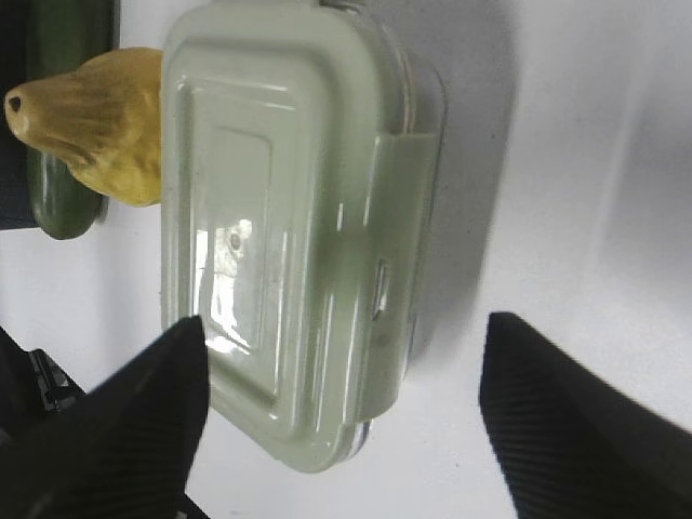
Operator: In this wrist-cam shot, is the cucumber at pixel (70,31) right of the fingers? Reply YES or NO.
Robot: NO.
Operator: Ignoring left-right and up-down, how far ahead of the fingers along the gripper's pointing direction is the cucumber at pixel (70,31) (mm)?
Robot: 226
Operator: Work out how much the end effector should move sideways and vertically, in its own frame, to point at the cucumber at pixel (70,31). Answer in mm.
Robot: 148 to the left and 55 up
